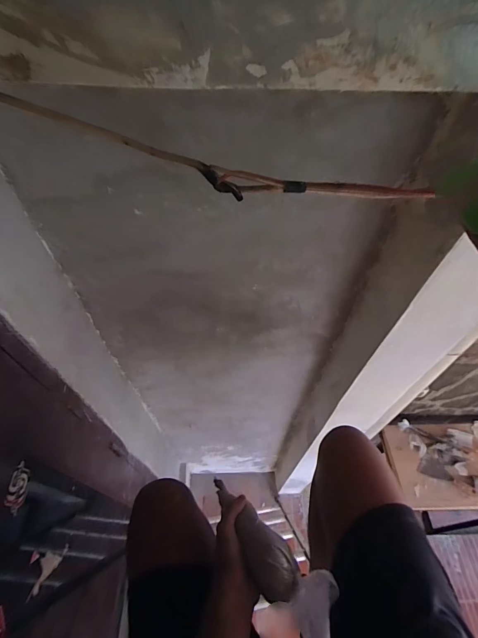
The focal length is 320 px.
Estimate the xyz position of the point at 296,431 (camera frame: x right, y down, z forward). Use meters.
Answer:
(0.280, 0.551, 1.585)

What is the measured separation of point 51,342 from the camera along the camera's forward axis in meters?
0.634

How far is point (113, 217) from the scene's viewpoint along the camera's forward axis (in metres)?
0.595

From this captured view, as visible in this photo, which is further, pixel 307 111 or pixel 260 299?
pixel 260 299

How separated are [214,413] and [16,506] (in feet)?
2.888

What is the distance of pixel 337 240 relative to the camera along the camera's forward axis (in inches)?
25.84

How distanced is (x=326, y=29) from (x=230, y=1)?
80mm

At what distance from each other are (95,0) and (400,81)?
0.264m

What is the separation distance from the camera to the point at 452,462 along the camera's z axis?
1252 mm

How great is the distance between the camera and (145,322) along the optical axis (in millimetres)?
854

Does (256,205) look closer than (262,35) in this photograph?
No

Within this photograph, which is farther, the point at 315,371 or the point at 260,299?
the point at 315,371

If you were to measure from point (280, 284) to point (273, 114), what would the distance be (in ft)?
1.210

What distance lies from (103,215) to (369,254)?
532 millimetres

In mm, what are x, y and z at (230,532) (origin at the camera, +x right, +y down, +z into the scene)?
(-11, 286, 434)

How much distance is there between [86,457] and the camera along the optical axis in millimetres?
776

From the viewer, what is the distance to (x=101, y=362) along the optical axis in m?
0.845

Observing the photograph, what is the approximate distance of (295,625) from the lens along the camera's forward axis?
2.275 feet

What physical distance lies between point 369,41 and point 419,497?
4.539 feet

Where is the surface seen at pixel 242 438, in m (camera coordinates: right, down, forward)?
(0.020, 0.617, 1.672)

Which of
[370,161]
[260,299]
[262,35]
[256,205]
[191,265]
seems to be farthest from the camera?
[260,299]

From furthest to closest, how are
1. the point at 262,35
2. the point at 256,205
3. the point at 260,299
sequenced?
1. the point at 260,299
2. the point at 256,205
3. the point at 262,35

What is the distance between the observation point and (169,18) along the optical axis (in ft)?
0.843
